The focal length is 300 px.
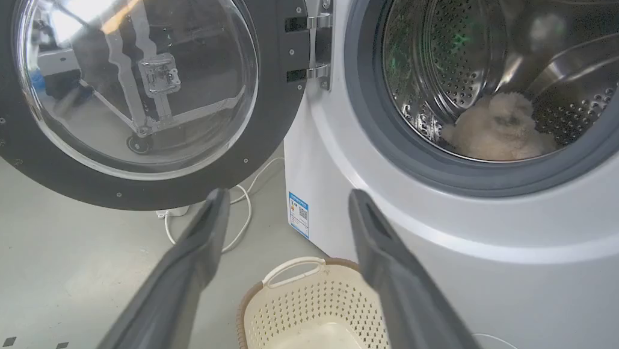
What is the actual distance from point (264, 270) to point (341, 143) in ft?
1.171

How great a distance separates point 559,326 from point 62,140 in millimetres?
664

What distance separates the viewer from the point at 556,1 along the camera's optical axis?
1.778ft

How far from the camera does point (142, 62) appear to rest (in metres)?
0.350

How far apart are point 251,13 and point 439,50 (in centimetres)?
50.4

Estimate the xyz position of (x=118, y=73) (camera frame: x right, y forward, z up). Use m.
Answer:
(-0.237, 0.344, 0.126)

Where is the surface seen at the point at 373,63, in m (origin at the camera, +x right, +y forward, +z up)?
(0.098, 0.471, 0.172)

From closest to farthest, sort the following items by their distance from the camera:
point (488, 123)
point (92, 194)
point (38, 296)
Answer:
point (92, 194)
point (488, 123)
point (38, 296)

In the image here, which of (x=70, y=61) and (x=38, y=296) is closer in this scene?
(x=70, y=61)

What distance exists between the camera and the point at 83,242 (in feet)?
2.472

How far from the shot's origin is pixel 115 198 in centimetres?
42.8

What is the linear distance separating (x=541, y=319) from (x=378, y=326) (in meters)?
0.228

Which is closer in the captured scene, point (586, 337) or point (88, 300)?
point (586, 337)

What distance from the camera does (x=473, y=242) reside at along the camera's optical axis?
1.370 ft

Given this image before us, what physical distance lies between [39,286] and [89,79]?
2.026 ft

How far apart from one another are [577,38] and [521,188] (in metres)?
0.401

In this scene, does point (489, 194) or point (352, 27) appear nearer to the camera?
point (489, 194)

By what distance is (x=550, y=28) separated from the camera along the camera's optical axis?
0.571m

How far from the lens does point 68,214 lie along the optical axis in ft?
2.776

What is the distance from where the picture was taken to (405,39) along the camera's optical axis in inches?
27.71

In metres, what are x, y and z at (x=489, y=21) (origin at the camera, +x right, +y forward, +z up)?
(0.369, 0.629, 0.313)

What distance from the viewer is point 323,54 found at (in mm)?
477

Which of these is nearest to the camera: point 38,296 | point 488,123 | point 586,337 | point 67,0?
point 67,0
